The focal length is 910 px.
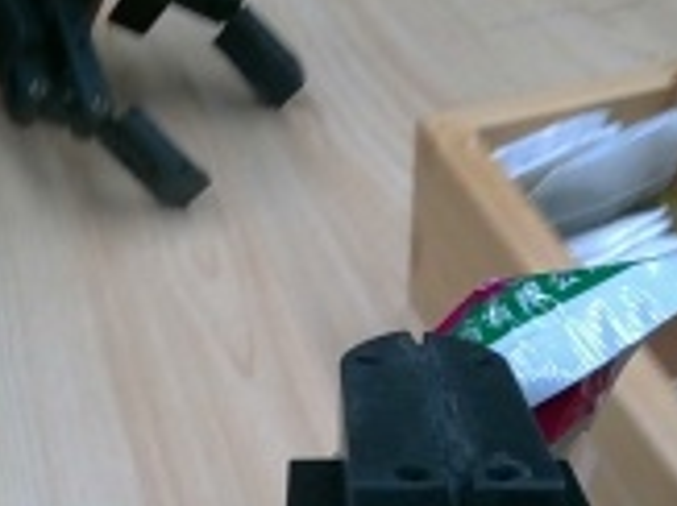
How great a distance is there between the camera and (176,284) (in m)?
0.321

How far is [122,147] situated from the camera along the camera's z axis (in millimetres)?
333

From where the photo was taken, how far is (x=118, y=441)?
0.270 meters

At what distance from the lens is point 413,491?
0.076m

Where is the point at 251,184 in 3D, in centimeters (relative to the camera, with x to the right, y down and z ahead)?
(-3.4, -2.6, 36.3)

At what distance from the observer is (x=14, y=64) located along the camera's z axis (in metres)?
0.318

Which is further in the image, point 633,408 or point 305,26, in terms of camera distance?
point 305,26

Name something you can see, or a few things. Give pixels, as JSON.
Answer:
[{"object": "sachet", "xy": [579, 321]}]

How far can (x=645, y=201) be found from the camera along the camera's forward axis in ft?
0.907

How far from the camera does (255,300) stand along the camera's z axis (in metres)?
0.314

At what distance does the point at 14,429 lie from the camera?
275 millimetres

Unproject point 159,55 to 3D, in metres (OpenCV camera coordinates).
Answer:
(-0.084, -0.092, 0.438)

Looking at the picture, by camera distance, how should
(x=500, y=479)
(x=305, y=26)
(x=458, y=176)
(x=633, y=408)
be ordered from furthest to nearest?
(x=305, y=26)
(x=458, y=176)
(x=633, y=408)
(x=500, y=479)

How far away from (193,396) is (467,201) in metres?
0.108

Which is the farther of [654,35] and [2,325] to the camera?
[654,35]

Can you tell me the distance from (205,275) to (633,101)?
0.154m

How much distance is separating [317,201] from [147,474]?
135 millimetres

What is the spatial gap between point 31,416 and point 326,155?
0.527 feet
